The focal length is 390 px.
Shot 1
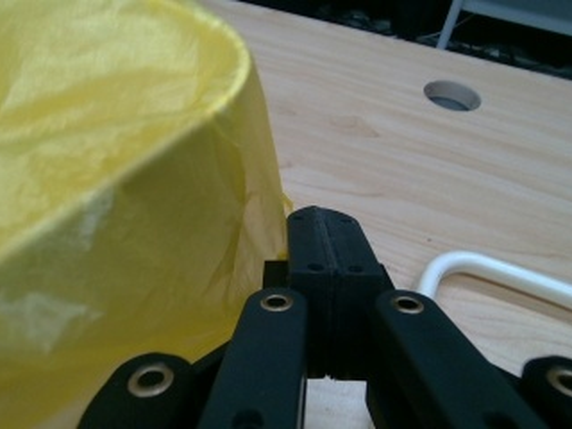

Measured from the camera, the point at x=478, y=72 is 0.374 m away.
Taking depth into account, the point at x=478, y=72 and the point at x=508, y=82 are 0.029 m apart.
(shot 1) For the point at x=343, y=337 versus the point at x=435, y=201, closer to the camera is the point at x=343, y=337.
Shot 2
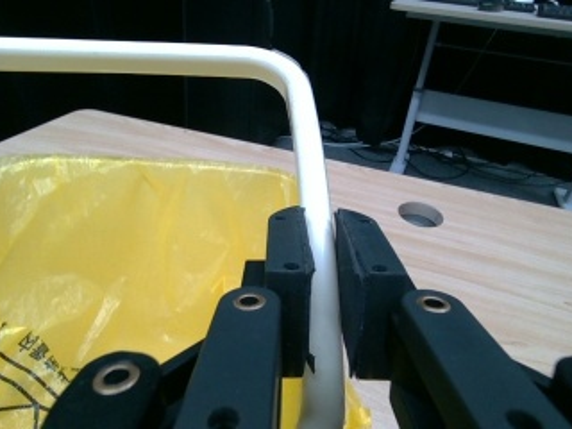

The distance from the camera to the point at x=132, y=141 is 0.539 m.
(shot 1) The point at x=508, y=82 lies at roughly 0.363 m from the camera.
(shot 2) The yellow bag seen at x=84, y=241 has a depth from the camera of 0.204 m.
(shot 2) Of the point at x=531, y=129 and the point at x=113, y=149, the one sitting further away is the point at x=531, y=129.
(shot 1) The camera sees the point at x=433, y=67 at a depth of 0.375 m.
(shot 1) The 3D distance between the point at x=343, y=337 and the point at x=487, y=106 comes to 0.325 m.
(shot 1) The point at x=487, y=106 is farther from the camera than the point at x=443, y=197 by 0.076 m.
